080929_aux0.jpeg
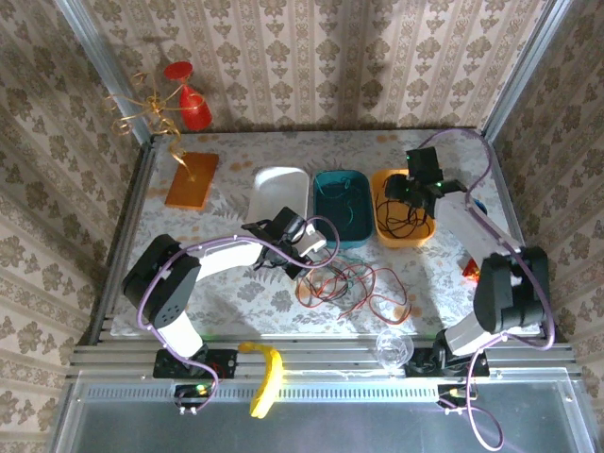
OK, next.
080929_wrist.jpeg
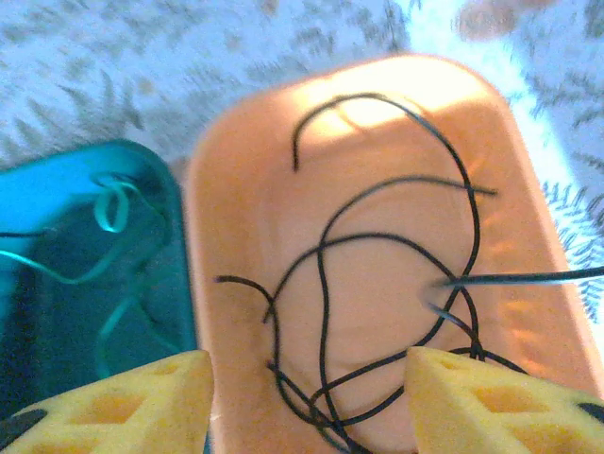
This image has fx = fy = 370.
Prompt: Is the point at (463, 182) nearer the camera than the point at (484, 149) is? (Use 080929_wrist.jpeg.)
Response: No.

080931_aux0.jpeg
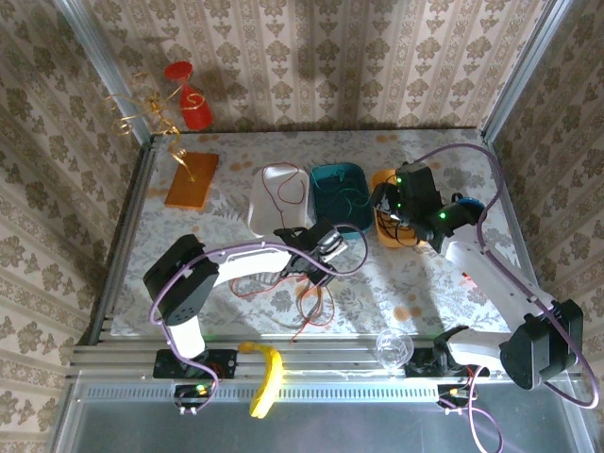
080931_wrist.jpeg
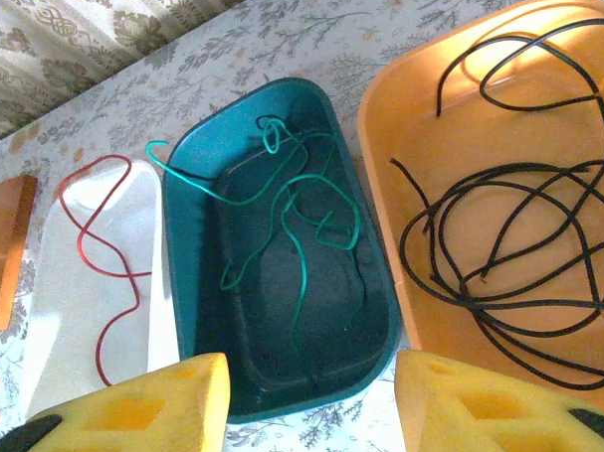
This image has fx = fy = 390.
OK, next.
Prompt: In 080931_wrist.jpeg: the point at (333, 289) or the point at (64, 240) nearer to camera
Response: point at (333, 289)

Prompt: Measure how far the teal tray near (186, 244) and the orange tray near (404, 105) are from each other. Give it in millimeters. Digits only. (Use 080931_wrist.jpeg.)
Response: 209

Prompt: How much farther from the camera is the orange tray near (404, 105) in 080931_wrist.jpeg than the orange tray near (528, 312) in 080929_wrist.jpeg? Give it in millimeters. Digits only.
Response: 114

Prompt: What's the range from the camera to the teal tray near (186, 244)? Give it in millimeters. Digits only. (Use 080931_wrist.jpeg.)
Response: 330

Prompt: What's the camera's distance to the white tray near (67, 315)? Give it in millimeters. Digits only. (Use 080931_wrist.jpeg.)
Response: 398

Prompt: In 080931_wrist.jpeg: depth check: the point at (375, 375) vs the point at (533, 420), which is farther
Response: point at (375, 375)

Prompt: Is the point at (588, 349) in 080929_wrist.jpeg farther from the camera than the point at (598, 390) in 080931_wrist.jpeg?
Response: No.

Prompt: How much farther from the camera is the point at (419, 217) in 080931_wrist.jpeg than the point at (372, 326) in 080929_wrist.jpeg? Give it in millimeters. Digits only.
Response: 45

